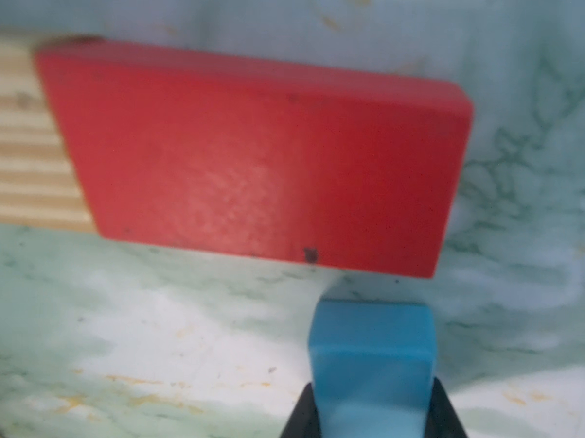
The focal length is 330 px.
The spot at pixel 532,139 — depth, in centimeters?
Estimated at 5.2 cm.
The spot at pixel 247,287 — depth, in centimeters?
Estimated at 8.7 cm.
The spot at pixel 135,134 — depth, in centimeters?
Estimated at 5.5 cm.
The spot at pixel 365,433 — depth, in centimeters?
Estimated at 8.4 cm.
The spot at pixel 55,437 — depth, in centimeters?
Estimated at 14.7 cm.
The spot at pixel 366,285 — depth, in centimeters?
Estimated at 7.8 cm.
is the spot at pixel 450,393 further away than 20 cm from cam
no
